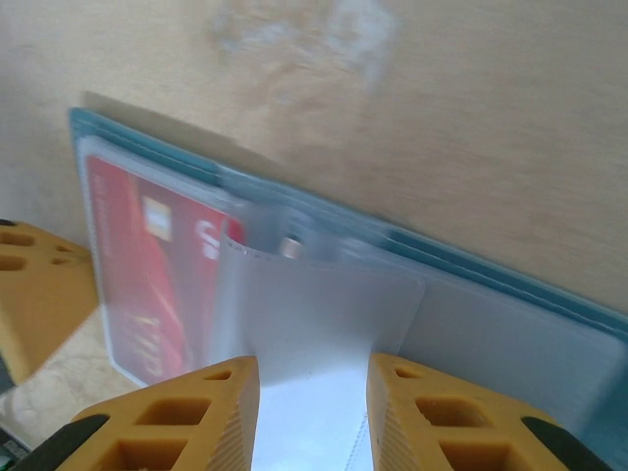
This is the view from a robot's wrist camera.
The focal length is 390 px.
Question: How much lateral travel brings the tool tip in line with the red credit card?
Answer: 4.2 cm left.

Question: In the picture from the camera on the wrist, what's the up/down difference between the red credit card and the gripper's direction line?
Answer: 2.5 cm up.

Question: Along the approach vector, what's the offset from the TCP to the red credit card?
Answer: Roughly 2.4 cm.

